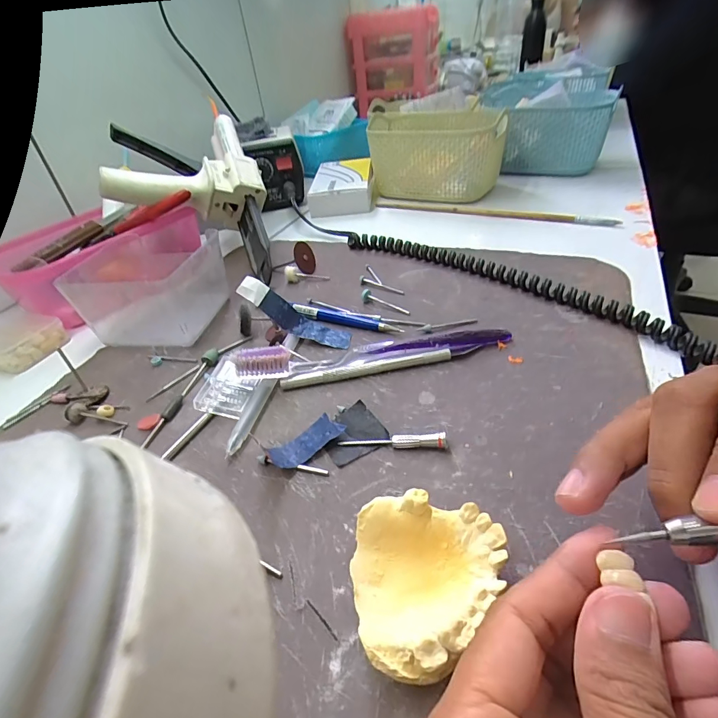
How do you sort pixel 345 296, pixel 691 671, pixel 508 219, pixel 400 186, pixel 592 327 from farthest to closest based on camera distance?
pixel 400 186 → pixel 508 219 → pixel 345 296 → pixel 592 327 → pixel 691 671

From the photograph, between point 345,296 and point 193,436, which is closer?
point 193,436

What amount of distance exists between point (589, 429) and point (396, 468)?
10.8 centimetres

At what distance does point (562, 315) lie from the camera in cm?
31.0

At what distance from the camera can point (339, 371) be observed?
0.274 m

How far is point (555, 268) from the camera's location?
0.365 m

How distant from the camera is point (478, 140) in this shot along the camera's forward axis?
0.454 m

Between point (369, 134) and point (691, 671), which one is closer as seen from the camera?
point (691, 671)

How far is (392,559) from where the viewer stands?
0.571 feet

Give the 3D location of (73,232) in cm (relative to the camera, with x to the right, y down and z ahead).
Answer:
(-27.7, -12.2, 40.0)

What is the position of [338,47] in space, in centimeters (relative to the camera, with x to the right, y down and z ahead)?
(-4.6, -70.3, 93.0)

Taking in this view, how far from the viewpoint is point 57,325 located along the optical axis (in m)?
0.351

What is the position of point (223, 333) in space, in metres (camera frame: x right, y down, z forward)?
(-0.111, -0.021, 0.338)

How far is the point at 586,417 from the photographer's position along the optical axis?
0.231 meters

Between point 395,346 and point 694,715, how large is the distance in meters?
0.210

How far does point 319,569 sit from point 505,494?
0.309 ft

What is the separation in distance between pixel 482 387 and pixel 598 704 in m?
0.175

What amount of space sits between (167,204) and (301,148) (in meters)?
0.330

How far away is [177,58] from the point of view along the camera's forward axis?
1.762ft

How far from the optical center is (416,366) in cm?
27.9

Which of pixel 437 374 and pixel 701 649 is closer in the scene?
pixel 701 649

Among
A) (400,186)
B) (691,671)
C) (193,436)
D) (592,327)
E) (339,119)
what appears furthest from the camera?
(339,119)

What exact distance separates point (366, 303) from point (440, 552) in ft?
0.719
